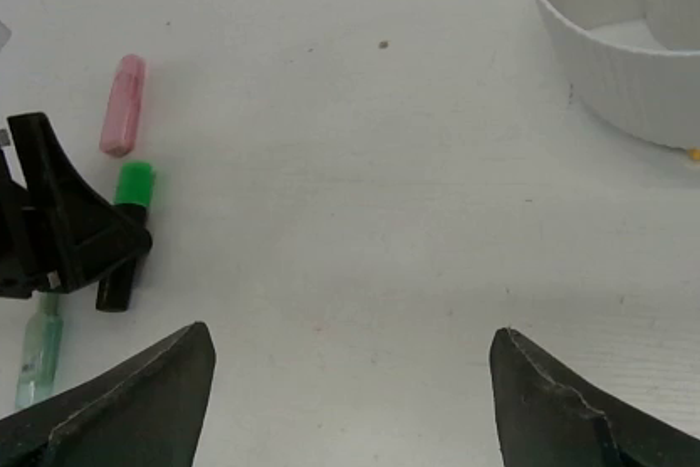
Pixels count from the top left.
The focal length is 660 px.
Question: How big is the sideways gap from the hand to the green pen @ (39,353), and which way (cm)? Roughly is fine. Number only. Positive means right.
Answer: -23

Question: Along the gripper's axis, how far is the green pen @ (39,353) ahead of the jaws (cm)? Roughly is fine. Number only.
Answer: 15

